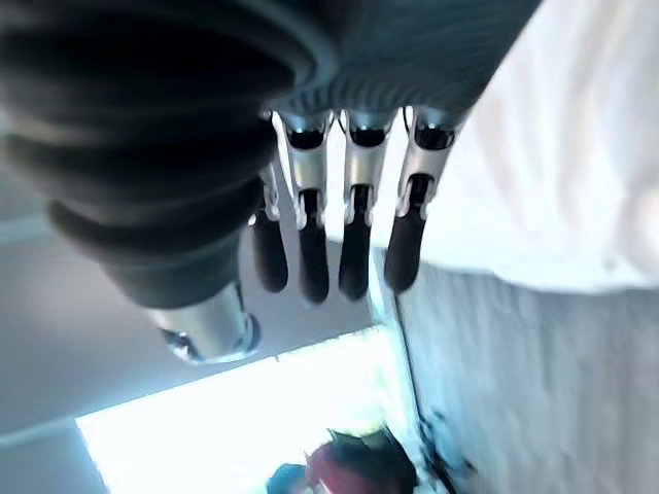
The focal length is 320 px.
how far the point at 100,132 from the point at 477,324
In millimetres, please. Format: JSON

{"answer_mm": 1406}

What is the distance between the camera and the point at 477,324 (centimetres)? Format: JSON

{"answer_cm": 126.4}

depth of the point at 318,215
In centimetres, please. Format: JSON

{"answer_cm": 14.7}

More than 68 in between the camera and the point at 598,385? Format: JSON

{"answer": false}

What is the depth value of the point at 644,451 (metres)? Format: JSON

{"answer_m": 0.760}

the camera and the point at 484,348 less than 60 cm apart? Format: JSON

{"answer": false}

